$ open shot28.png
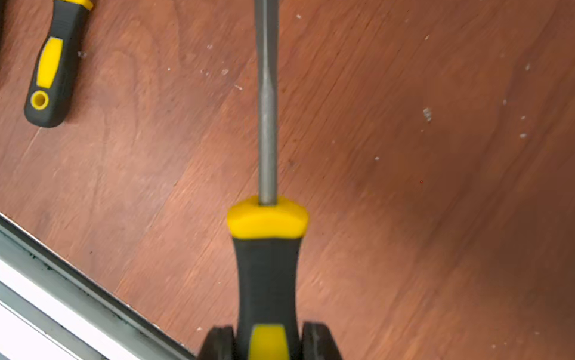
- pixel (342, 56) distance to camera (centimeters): 19
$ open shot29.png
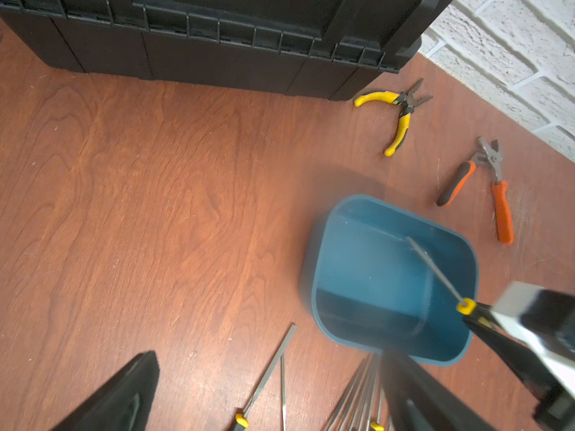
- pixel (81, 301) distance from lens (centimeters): 24
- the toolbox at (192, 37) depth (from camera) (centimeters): 21
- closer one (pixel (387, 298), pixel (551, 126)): pixel (387, 298)
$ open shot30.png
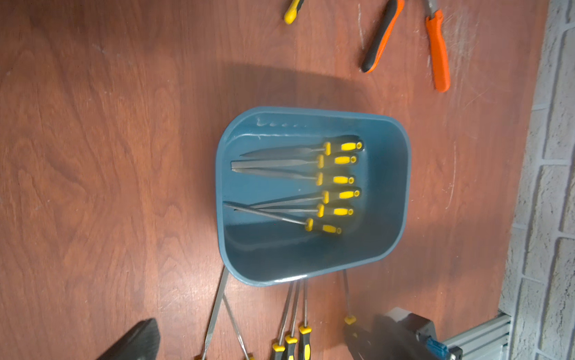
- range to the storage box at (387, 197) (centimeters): 33
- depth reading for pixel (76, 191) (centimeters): 20
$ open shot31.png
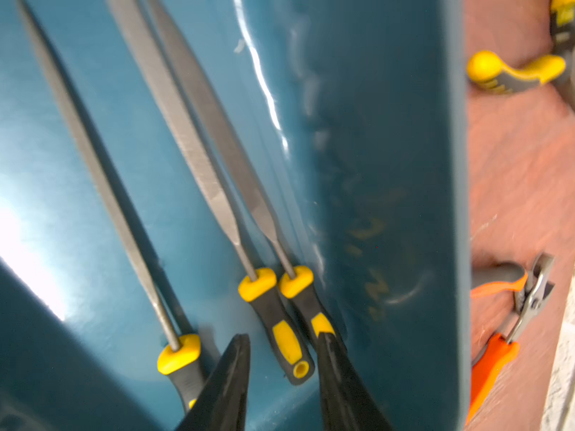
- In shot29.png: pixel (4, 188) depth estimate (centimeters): 23
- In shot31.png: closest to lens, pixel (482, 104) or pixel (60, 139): pixel (60, 139)
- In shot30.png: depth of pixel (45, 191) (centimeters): 19
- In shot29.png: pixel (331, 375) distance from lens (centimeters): 33
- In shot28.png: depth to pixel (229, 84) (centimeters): 19
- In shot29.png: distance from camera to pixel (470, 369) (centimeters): 42
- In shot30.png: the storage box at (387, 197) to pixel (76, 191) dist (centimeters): 36
